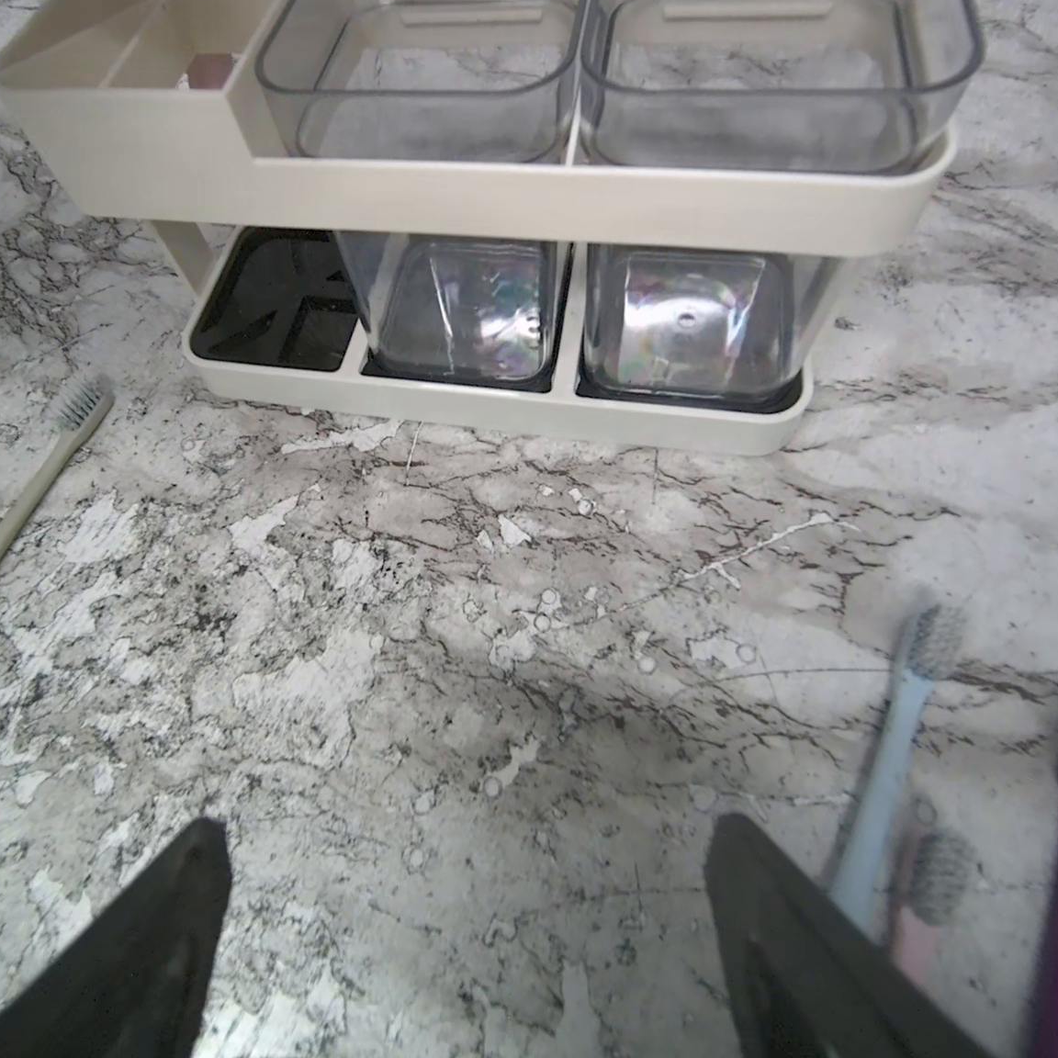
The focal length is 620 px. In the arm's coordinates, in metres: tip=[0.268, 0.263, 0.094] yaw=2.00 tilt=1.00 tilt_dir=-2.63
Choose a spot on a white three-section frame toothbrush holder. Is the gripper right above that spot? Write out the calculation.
White three-section frame toothbrush holder: pixel (696, 133)
Where the gripper would land: (509, 875)
Gap right in the image ≈ 0.050 m
Gap up in the image ≈ 0.126 m
Image right, in the arm's axes = (cos(yaw), sin(yaw)) = (cos(2.00), sin(2.00)) = (-0.416, 0.909)
Image up, in the arm's axes = (-sin(yaw), cos(yaw)) = (-0.909, -0.416)
Move = gap right × image right + gap up × image up = 0.050 × (-0.416, 0.909) + 0.126 × (-0.909, -0.416) = (-0.135, -0.007) m
Target = tip + move = (0.268, 0.263) + (-0.135, -0.007) = (0.133, 0.256) m
Length of the move = √((-0.135)² + (-0.007)²) = 0.135 m
Lined up (within 0.02 m)? 0.135 ≥ 0.02, so no
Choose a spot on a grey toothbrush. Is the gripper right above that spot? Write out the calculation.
Grey toothbrush: pixel (84, 404)
Where the gripper would land: (509, 875)
Gap right in the image ≈ -0.168 m
Gap up in the image ≈ 0.153 m
Image right, in the arm's axes = (cos(yaw), sin(yaw)) = (cos(2.00), sin(2.00)) = (-0.416, 0.909)
Image up, in the arm's axes = (-sin(yaw), cos(yaw)) = (-0.909, -0.416)
Move = gap right × image right + gap up × image up = -0.168 × (-0.416, 0.909) + 0.153 × (-0.909, -0.416) = (-0.069, -0.216) m
Target = tip + move = (0.268, 0.263) + (-0.069, -0.216) = (0.199, 0.047) m
Length of the move = √((-0.069)² + (-0.216)²) = 0.227 m
Lined up (within 0.02 m)? 0.227 ≥ 0.02, so no
